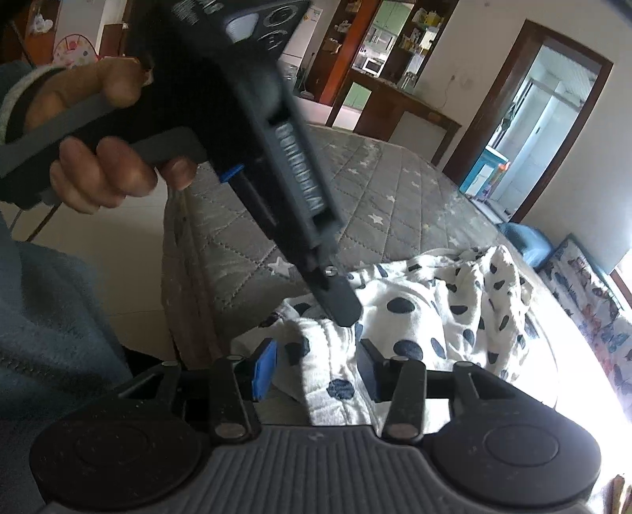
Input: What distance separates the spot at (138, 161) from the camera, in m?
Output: Around 0.107 metres.
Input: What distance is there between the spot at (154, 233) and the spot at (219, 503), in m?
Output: 1.308 metres
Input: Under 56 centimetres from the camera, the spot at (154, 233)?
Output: No.
